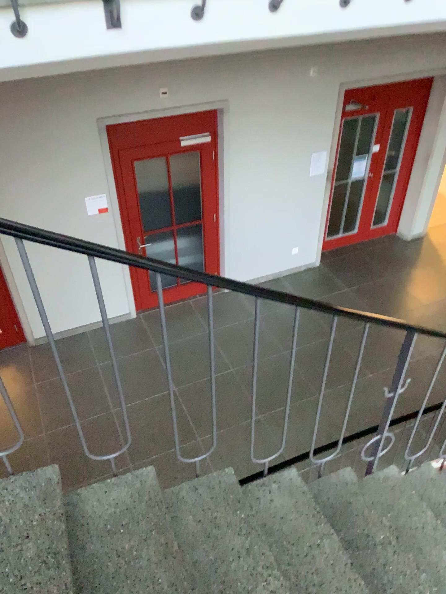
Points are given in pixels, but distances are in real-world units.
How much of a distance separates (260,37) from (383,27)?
0.54 metres

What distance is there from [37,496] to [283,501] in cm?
97

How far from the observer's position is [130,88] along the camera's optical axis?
4.66 meters

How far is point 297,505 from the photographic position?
195 centimetres

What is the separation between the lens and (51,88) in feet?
14.3

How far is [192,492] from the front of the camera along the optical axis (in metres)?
1.81

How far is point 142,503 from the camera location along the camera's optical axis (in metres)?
1.60

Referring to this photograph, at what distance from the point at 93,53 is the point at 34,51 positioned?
180 millimetres

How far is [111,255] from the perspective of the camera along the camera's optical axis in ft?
3.39

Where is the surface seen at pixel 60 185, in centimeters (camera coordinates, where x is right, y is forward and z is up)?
(-160, 486, 104)

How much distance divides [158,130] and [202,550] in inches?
165

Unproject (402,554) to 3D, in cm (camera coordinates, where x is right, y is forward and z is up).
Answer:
(71, 195, -105)

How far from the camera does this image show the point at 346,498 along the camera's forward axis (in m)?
2.12

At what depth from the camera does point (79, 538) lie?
4.89ft

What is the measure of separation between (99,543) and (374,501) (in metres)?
1.28

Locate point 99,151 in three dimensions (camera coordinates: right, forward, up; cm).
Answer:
(-121, 485, 138)

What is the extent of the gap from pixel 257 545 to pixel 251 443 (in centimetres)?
56

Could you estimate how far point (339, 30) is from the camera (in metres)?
1.80
